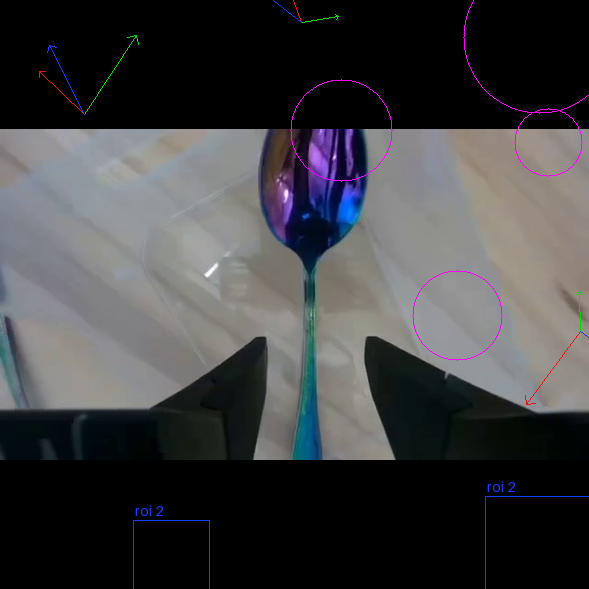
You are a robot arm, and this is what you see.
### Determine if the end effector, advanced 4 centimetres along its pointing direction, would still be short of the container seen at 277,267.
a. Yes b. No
a.

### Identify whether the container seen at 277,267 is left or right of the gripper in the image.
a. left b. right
a.

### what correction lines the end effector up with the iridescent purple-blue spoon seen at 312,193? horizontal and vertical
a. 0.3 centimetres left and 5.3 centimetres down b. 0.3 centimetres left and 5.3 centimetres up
b.

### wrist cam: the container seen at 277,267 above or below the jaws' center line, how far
1.3 centimetres up.

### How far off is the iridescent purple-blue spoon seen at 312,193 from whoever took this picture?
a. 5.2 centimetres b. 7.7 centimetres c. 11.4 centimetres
c.

